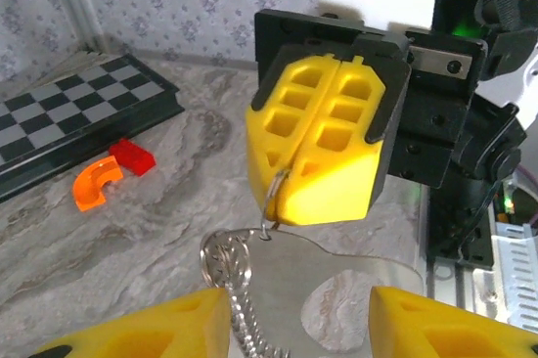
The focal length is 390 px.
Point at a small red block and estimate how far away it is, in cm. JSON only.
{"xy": [129, 156], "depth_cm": 53.2}
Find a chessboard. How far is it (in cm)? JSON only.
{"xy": [43, 131], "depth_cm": 54.4}
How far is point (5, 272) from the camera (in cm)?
42.6
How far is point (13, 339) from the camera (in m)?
0.371
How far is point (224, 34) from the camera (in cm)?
78.4
